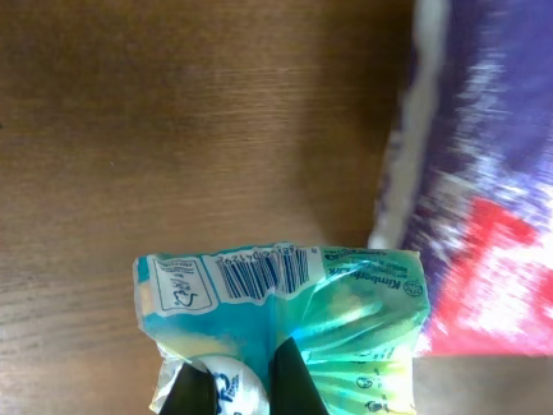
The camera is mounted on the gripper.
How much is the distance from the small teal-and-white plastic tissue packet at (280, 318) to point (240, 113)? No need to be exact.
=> 103 millimeters
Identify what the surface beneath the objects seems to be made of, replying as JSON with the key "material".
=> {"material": "wood"}
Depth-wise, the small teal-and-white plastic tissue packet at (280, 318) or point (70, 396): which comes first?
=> The small teal-and-white plastic tissue packet at (280, 318)
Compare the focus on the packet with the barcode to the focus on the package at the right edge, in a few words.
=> Barcode packet sharper, right package blurry
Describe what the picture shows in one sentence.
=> Dark gripper fingers are at a teal and green plastic packet with a barcode, above a brown wood-grain surface, with a blurry purple and red package to the right.
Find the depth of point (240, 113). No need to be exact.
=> 168 millimeters
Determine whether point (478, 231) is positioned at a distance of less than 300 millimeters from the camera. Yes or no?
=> Yes
